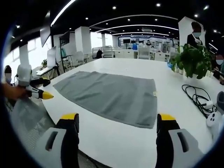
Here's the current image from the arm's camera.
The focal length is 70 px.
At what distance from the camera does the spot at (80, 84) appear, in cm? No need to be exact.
47 centimetres from the camera.

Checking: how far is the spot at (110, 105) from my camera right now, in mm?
284 millimetres, roughly.

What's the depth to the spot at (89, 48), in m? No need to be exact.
Around 4.73 metres.

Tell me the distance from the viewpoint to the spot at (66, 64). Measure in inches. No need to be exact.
Depth: 83 inches.

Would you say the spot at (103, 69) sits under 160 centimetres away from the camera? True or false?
true

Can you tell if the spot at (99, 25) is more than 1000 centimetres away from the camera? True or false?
false

